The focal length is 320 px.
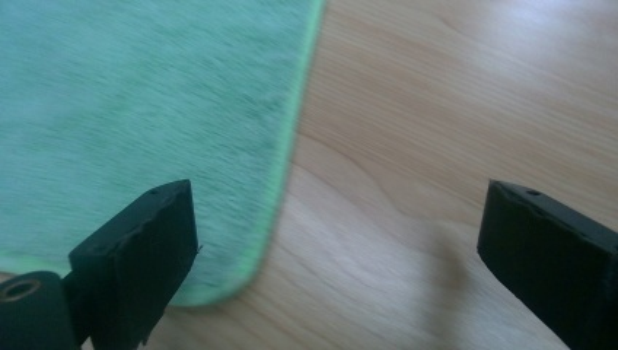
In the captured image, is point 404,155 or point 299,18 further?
point 299,18

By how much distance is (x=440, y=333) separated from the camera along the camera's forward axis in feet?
0.323

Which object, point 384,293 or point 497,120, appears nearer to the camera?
point 384,293

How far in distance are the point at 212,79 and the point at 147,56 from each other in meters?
0.037

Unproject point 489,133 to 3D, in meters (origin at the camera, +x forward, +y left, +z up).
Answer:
(0.132, -0.076, 0.018)

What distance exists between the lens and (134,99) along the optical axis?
0.462 feet

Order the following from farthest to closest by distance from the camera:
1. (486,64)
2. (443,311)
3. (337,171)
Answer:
(486,64)
(337,171)
(443,311)

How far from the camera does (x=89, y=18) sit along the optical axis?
16.6 cm

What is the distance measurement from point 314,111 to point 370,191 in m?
0.043

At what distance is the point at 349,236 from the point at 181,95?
0.096m

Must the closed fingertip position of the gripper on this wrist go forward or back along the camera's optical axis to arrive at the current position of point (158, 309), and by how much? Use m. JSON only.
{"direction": "back", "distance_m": 0.042}

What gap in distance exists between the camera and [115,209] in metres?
0.117

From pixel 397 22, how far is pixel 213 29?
0.310 ft

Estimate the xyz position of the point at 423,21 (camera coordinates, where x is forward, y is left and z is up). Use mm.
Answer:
(163, -60, 80)

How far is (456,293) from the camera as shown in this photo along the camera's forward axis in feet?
0.340

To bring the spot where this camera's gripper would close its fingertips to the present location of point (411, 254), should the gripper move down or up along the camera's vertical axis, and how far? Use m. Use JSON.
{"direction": "down", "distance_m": 0.019}

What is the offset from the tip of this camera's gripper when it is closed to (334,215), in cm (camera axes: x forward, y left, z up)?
(0.4, -0.1, -0.6)

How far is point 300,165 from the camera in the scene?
0.125 metres

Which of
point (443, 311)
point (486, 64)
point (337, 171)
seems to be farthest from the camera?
point (486, 64)

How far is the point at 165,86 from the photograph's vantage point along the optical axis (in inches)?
5.68

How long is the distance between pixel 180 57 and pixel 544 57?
0.176 meters

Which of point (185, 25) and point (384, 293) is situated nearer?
point (384, 293)

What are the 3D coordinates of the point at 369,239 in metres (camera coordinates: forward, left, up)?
(0.112, -0.022, -0.023)

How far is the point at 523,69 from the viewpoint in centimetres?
14.8

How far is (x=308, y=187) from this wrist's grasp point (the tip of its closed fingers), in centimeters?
1.3

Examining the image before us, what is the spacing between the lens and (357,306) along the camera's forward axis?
102 millimetres
